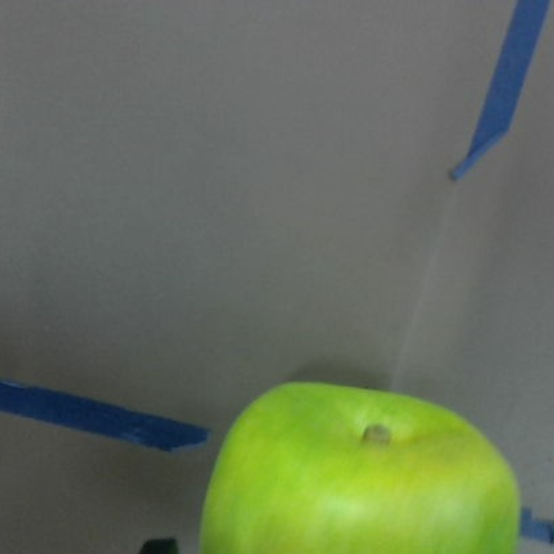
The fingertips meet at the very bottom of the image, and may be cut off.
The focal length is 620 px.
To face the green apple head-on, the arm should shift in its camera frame up.
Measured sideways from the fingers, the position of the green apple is 0.2 centimetres to the left.
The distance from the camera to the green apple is 13.8 centimetres.
